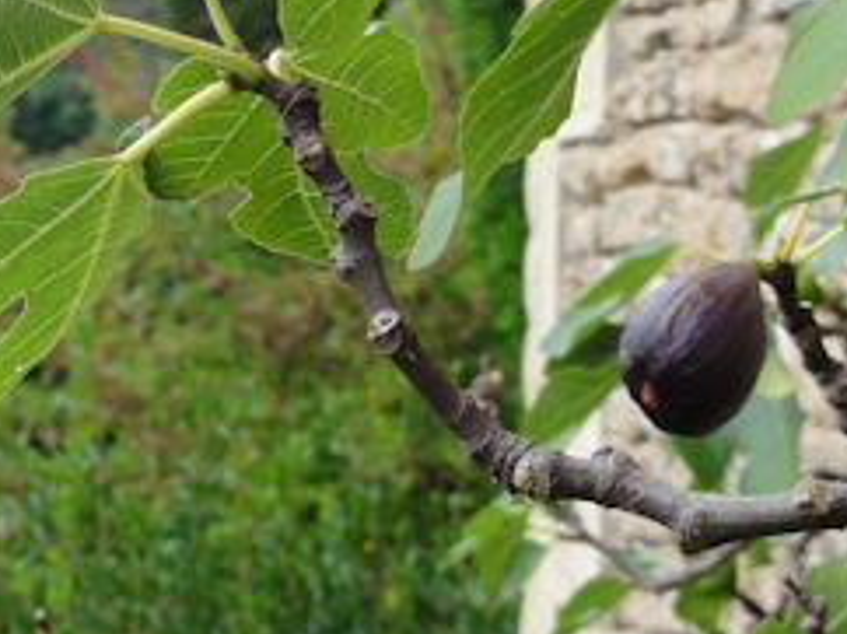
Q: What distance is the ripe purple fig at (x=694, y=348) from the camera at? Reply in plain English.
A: Looking through the camera, the ripe purple fig at (x=694, y=348) is about 0.737 m away.
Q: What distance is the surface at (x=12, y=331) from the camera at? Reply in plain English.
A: Looking through the camera, the surface at (x=12, y=331) is about 0.674 m away.
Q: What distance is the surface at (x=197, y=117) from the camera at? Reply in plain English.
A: Looking through the camera, the surface at (x=197, y=117) is about 0.677 m away.
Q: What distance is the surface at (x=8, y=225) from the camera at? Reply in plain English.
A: Looking through the camera, the surface at (x=8, y=225) is about 0.643 m away.
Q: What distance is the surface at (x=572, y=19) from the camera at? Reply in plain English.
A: Looking through the camera, the surface at (x=572, y=19) is about 0.646 m away.
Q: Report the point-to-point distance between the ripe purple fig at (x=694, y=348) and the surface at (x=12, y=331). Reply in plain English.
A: The distance separating the ripe purple fig at (x=694, y=348) and the surface at (x=12, y=331) is roughly 0.199 m.
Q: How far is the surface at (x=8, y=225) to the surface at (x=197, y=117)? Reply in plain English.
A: The direct distance between the surface at (x=8, y=225) and the surface at (x=197, y=117) works out to 0.064 m.
